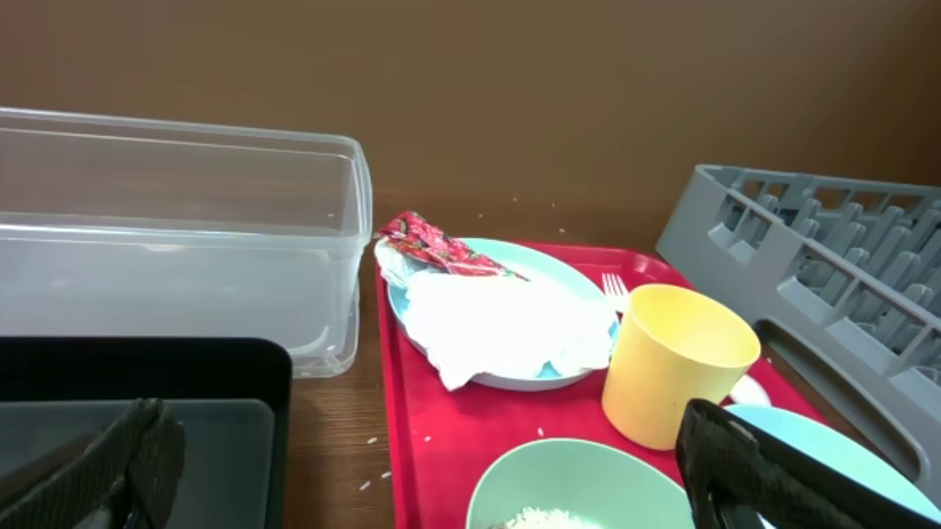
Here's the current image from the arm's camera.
The yellow cup to the right of fingertips?
Yes.

Quick question: if the gripper goes left, does it move toward the light blue plate at pixel (520, 258)?
No.

For moving the light blue plate at pixel (520, 258) to the yellow cup, state the direction in the image: up or down.
down

With respect to the camera, is the yellow cup moved farther or closer when it's brought to the light blue plate at pixel (520, 258)?
farther

